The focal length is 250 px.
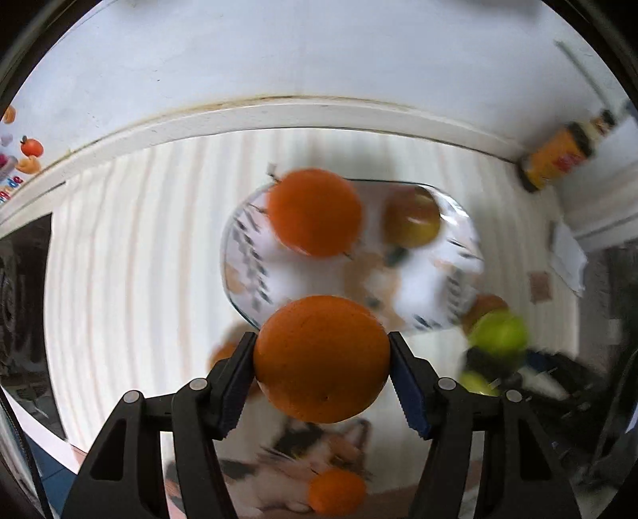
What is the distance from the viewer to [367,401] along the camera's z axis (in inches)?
3.79

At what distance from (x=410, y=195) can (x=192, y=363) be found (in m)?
0.268

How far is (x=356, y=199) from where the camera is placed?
0.196 m

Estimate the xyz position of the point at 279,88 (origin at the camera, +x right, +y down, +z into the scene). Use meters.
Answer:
(-0.046, -0.205, 0.217)

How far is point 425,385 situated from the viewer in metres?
0.075

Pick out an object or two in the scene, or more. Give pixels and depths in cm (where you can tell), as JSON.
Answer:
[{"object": "cat-print mat", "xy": [303, 450], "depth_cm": 21.0}, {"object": "pale striped table", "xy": [131, 248], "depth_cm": 22.6}, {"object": "yellowish-brown fruit", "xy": [413, 217], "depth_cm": 20.0}, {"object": "yellow-labelled bottle", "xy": [558, 156]}, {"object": "patterned plate", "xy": [439, 288], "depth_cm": 24.5}, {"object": "small orange", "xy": [338, 490]}]

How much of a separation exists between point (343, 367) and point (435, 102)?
12.66 inches

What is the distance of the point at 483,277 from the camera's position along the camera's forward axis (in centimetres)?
26.5

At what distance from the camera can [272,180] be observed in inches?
10.09

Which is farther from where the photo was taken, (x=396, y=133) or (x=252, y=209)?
(x=396, y=133)

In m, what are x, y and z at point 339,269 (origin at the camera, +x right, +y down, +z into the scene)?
(0.018, -0.001, 0.240)

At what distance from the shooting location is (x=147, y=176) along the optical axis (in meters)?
0.241

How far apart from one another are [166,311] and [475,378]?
28.8 centimetres

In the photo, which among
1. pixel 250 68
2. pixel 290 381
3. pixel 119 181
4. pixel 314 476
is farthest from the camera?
pixel 119 181

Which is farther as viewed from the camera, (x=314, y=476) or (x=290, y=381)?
(x=314, y=476)

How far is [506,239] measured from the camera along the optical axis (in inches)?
11.06

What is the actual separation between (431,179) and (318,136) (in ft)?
0.510

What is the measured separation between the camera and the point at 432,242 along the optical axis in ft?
0.698
